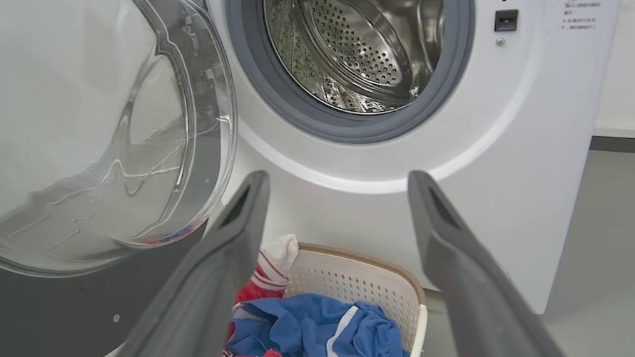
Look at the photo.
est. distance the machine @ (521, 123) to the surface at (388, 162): 0.189 m
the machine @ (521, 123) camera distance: 0.391 m
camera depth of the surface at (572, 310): 0.575 m
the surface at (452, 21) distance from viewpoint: 0.377 m
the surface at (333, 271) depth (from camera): 0.607 m
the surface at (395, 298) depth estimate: 0.561 m
